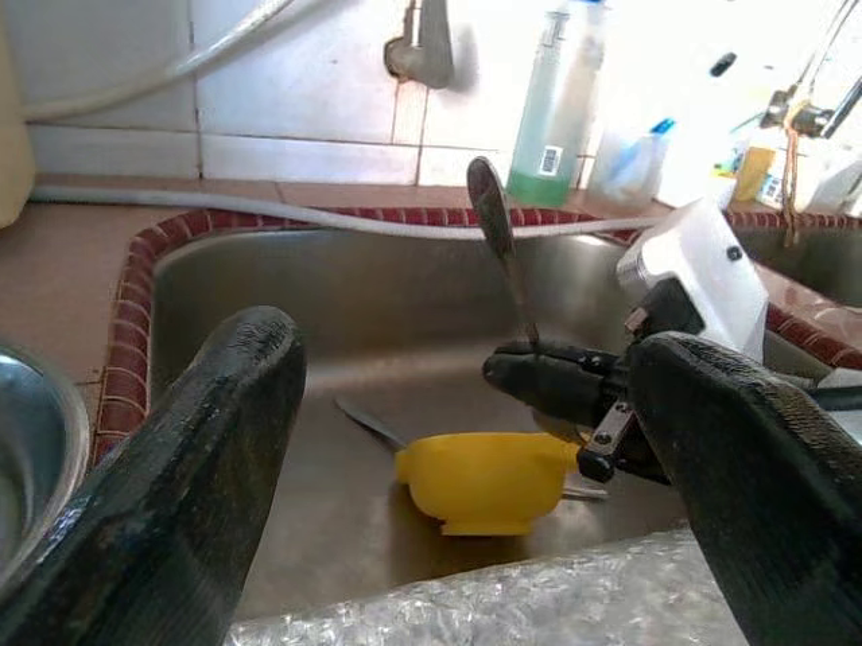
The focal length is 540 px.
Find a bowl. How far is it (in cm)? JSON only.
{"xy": [486, 483], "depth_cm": 33.8}
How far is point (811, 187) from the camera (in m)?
0.645
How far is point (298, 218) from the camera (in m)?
0.401
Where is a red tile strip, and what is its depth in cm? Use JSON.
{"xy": [124, 403], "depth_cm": 21.3}
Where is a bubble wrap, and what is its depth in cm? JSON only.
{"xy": [644, 591], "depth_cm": 13.3}
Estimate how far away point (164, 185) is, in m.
0.416
